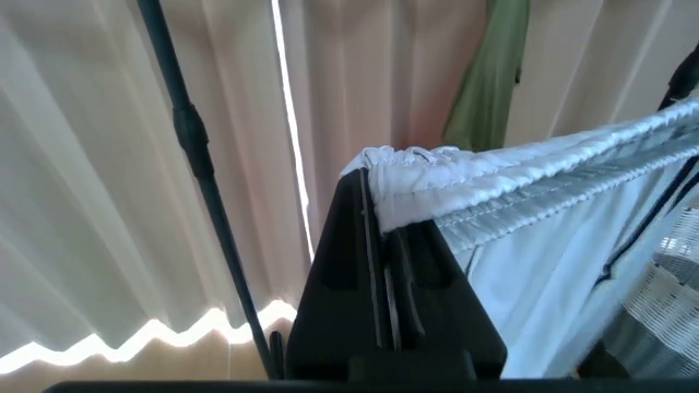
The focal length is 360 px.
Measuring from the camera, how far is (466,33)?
26.41 inches

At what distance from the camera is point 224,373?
983mm

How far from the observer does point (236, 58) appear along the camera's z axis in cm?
61.3

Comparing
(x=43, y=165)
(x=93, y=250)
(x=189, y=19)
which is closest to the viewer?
(x=189, y=19)

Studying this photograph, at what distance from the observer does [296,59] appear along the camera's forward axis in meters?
0.615

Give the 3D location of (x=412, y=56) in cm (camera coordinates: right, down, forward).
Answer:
(12.6, -27.3, 67.4)

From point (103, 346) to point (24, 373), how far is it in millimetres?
195

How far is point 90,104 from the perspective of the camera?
60.9cm

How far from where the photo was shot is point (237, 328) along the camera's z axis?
107.2 cm

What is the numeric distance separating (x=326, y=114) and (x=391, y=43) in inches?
7.01

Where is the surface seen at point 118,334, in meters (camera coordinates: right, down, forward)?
(-0.655, 0.390, 1.013)

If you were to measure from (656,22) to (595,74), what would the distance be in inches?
5.18

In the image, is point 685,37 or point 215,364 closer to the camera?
point 685,37

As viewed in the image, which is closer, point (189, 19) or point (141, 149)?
point (189, 19)

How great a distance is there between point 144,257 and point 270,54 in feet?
1.954

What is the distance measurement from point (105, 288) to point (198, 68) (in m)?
0.658

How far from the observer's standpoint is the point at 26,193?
2.289 ft

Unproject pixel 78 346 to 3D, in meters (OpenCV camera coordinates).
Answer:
(-0.783, 0.431, 1.028)

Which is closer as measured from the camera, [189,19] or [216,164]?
[189,19]

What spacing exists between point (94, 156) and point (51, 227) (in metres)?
0.223

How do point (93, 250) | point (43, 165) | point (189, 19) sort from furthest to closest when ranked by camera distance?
point (93, 250) → point (43, 165) → point (189, 19)

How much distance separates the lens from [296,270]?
1.000 meters

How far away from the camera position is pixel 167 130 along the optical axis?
2.191 feet
